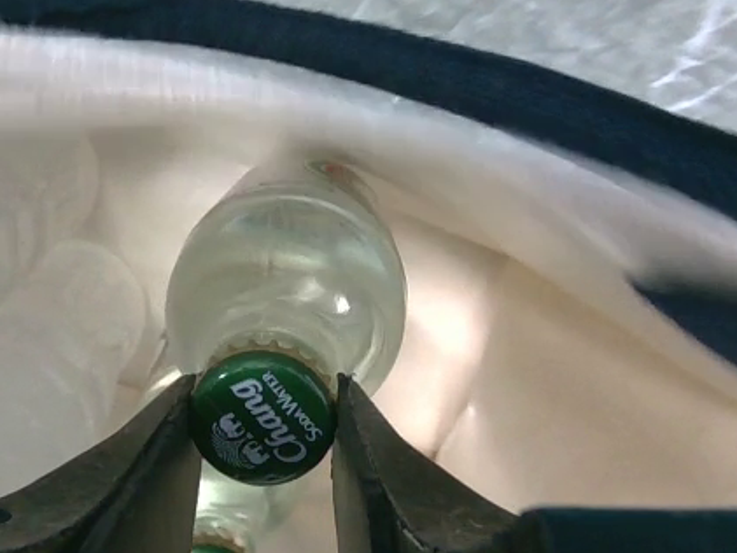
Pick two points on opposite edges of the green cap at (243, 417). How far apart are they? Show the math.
Real size ~ 2.7 cm
Edges: (191, 417), (333, 417)
Size in pixels = 333 - 191 = 142 px
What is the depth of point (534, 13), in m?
0.29
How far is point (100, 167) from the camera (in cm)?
30.7
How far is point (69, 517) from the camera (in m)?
0.07
